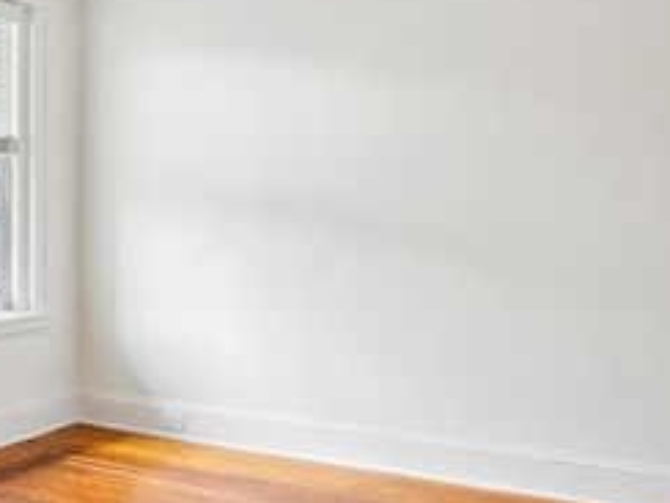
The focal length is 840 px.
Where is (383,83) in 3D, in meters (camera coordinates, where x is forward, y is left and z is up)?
(3.82, -0.21, 0.77)

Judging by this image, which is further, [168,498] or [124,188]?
[124,188]

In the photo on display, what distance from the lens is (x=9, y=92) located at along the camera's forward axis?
411cm

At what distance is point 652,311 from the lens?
3463 mm

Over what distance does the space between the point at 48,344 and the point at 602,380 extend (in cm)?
269

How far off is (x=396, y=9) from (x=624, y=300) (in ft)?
5.10

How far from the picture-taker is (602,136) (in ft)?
11.4

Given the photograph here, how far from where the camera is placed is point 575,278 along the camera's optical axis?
3561mm

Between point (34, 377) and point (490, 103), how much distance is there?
2636 mm

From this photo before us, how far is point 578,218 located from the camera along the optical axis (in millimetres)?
3543

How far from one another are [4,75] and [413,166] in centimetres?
212

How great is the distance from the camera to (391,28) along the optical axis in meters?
3.78

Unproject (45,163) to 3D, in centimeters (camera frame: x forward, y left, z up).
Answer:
(425, 153, 47)

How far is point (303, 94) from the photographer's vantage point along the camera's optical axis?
13.0 ft

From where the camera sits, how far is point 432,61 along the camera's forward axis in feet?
12.2

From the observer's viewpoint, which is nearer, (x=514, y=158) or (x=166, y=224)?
(x=514, y=158)

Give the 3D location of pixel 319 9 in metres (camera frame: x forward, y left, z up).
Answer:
(3.90, 0.08, 1.14)

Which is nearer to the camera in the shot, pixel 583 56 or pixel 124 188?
pixel 583 56

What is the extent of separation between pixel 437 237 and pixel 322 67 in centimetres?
96

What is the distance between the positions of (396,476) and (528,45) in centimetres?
194

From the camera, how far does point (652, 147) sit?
135 inches
